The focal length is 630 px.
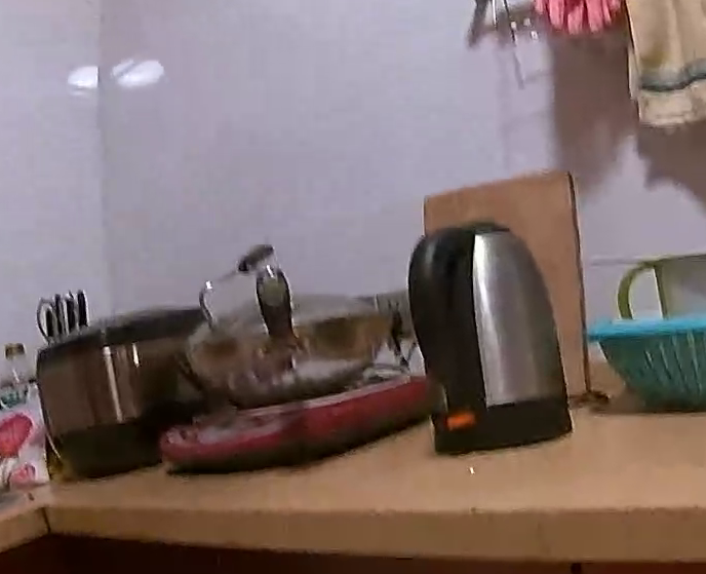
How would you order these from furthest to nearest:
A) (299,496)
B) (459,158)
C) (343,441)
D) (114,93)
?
(114,93) → (459,158) → (343,441) → (299,496)

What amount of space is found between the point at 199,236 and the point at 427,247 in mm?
911

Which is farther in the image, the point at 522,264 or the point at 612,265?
the point at 612,265

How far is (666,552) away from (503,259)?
0.35m

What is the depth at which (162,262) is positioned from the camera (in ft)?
4.88

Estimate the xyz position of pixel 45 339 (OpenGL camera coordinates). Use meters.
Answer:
(-0.616, -0.066, -1.155)

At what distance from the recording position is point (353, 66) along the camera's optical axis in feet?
3.91

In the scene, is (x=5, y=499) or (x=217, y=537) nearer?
(x=217, y=537)

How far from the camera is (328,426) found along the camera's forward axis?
2.330 ft

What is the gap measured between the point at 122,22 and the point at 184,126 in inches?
20.77

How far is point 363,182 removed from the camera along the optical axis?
1170 mm

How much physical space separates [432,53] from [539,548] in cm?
93.9

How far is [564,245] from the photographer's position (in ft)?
3.02

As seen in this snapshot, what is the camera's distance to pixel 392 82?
1.14 meters

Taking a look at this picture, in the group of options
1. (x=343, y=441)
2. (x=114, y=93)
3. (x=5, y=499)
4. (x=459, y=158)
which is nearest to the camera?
(x=343, y=441)

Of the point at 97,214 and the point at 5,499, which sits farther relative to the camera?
the point at 97,214

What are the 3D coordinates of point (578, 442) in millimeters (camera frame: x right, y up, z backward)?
(220, -148, -575)

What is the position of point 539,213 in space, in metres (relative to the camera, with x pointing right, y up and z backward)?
(0.282, 0.123, -0.952)

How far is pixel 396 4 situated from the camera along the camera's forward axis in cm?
114.5

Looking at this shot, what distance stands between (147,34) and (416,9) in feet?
2.71

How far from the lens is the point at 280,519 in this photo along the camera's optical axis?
1.693ft

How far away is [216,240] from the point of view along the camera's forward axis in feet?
4.53

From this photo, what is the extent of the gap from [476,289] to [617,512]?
0.29 m
